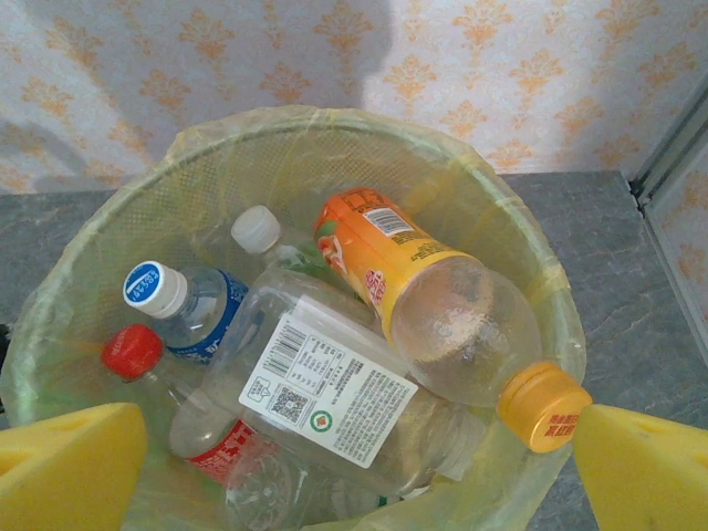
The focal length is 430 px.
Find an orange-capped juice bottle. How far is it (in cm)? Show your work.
Location: (460, 323)
Endpoints: (411, 374), (484, 267)
Apparent span = sqrt((484 - 411)^2 + (374 - 267)^2) = 130 px
Real span: about 6.1 cm
Depth = focal length * real span / apparent span = 430 * 6.1 / 130 = 20.2 cm
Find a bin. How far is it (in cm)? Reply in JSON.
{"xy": [283, 157], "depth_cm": 29.0}
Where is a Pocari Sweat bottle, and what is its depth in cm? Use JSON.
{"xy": [193, 303], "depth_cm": 27.6}
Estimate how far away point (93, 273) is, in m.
0.24
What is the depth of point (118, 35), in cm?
44.6
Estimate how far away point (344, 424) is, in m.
0.24
